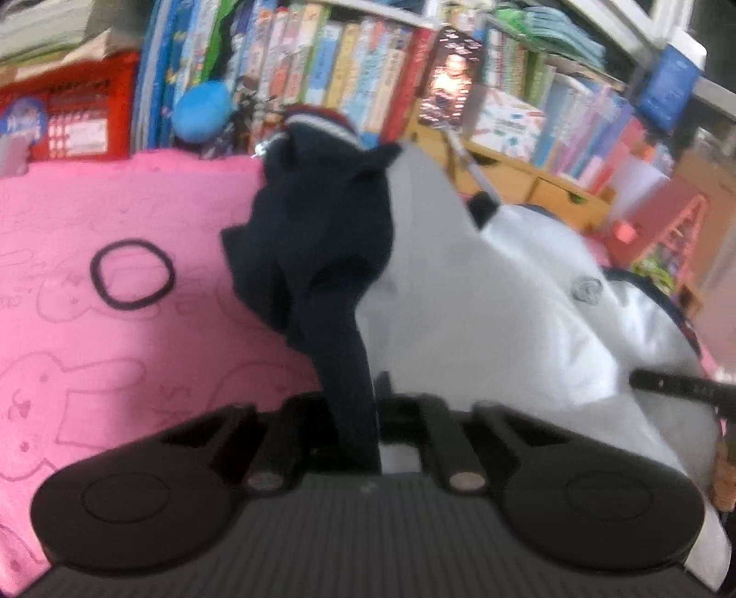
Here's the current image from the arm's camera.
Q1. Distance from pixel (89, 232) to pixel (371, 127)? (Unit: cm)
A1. about 38.7 cm

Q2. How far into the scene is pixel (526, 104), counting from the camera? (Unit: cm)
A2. about 43.7 cm

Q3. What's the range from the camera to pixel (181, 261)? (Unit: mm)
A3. about 223 mm

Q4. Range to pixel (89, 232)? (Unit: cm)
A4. about 21.3 cm

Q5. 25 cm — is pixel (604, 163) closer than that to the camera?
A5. no

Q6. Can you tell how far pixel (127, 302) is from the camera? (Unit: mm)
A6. about 179 mm

